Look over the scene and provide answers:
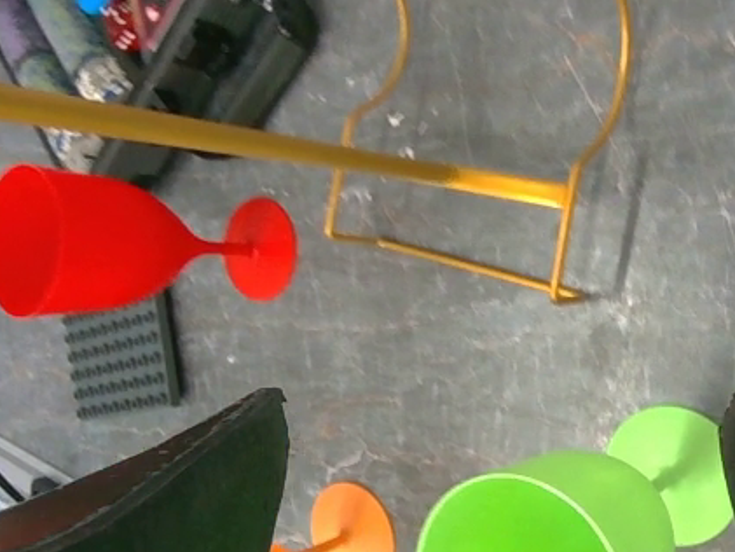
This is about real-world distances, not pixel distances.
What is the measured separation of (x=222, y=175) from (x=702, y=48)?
1.191 feet

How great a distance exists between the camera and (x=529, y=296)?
0.428 meters

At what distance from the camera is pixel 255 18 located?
532 millimetres

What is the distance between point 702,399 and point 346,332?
0.800 feet

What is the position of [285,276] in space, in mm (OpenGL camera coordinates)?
(-55, -1, -555)

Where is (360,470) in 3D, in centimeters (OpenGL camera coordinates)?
(-0.3, -13.2, -51.5)

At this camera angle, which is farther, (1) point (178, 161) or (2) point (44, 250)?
(1) point (178, 161)

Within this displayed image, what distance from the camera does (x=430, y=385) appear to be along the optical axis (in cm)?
47.5

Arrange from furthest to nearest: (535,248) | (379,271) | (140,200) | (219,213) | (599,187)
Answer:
(219,213) → (379,271) → (140,200) → (535,248) → (599,187)

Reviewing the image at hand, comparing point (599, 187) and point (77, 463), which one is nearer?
point (599, 187)

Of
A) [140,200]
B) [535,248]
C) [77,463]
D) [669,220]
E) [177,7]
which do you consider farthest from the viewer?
[77,463]

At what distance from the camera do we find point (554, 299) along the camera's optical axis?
0.369m

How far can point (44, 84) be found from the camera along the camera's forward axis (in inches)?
24.45

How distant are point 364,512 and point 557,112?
290mm

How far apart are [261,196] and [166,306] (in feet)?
0.442

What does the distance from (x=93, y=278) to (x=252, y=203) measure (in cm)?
15.8

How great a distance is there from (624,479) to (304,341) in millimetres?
312

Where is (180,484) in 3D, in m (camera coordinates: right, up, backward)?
(-0.024, -0.028, -0.105)

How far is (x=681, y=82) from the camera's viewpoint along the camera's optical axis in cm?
36.8

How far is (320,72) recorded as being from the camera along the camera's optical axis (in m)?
0.531

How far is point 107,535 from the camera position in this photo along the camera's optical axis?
0.087 meters

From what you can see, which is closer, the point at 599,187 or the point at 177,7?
the point at 599,187

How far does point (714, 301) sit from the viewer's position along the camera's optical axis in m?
0.357
